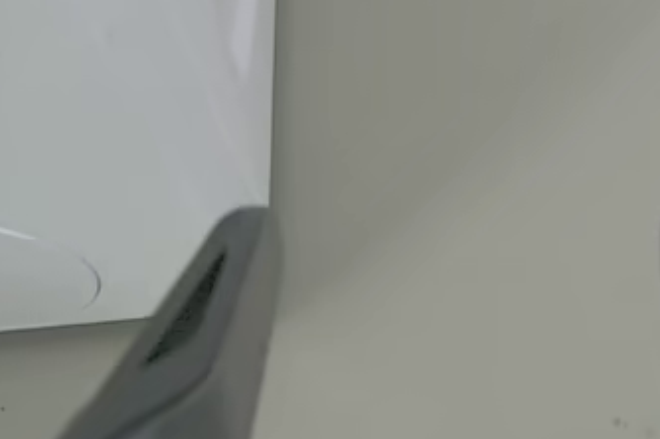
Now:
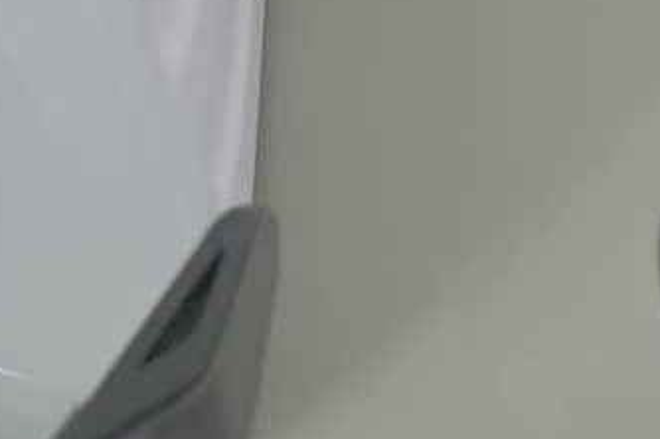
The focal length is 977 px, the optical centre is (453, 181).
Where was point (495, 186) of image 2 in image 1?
[524, 55]
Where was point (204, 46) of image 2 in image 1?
out of view
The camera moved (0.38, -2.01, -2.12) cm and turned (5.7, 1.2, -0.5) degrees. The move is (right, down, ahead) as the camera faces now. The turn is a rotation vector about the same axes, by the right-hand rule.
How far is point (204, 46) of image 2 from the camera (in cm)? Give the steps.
Match in image 1: out of view, so can't triangulate
Estimated depth ≈ 49.7 cm
